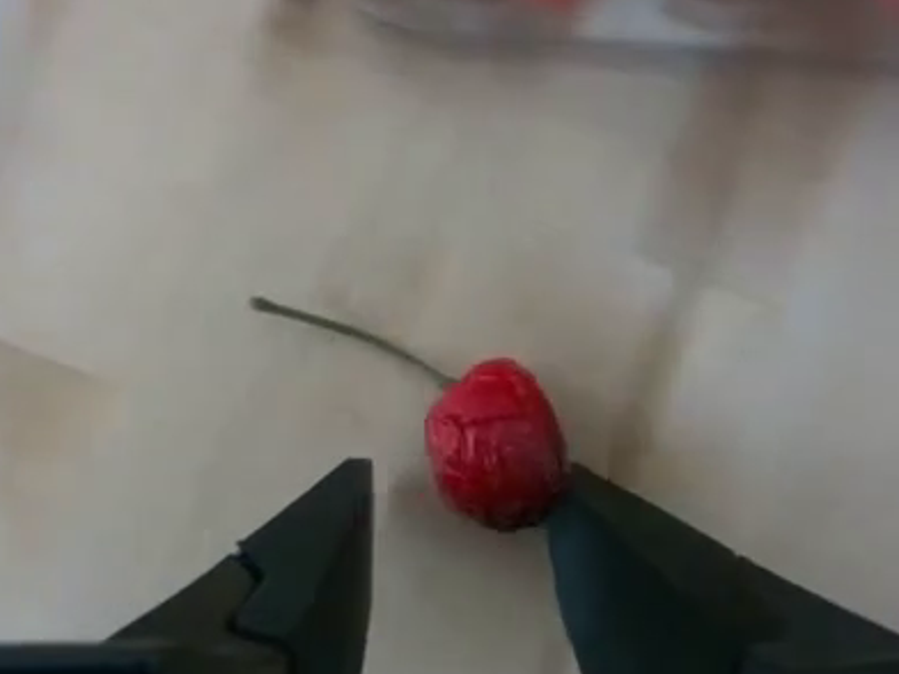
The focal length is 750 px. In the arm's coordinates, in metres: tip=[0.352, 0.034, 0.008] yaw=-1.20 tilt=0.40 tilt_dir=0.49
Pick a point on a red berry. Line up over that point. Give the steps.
Red berry: pixel (491, 441)
Going straight down, the gripper lands at: (462, 491)
Offset right in the picture ≈ 0.003 m
Offset up in the picture ≈ 0.008 m
Picture right, in the arm's axes = (cos(yaw), sin(yaw)) = (cos(-1.20), sin(-1.20)) = (0.362, -0.932)
Picture up, in the arm's axes = (-sin(yaw), cos(yaw)) = (0.932, 0.362)
Move = offset right × picture right + offset up × picture up = 0.003 × (0.362, -0.932) + 0.008 × (0.932, 0.362) = (0.009, 0.000) m
Goal = tip + move = (0.352, 0.034) + (0.009, 0.000) = (0.361, 0.034) m
Length of the move = √(0.009² + 0.000²) = 0.009 m
Already lined up (within 0.02 m)? 0.009 < 0.02, so yes
